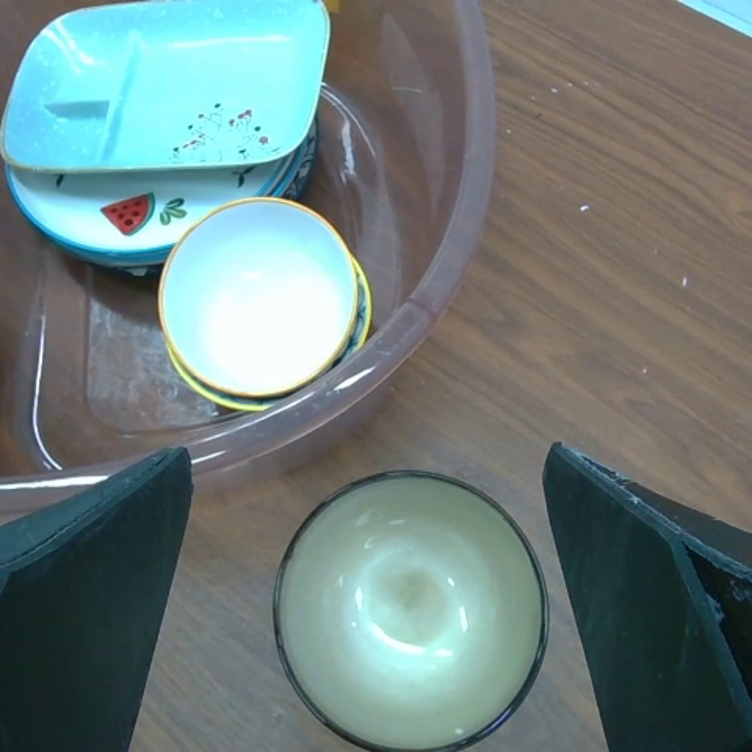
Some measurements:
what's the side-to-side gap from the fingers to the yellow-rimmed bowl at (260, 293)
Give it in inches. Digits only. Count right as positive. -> -2.4
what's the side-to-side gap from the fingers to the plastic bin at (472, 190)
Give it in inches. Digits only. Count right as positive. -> 1.7
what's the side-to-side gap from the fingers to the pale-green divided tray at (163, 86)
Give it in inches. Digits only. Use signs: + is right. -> -5.5
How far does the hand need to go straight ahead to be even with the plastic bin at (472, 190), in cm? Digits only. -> 14.5
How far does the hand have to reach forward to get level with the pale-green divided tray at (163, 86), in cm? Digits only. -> 33.5
